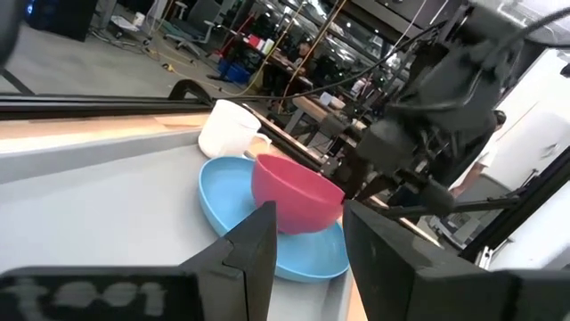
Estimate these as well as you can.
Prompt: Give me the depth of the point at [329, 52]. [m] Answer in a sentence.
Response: Its depth is about 3.94 m.

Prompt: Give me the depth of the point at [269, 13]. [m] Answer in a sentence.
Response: Its depth is about 4.13 m.

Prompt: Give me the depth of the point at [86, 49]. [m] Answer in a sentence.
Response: Its depth is about 2.66 m.

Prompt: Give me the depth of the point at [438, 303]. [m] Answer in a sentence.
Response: Its depth is about 0.05 m.

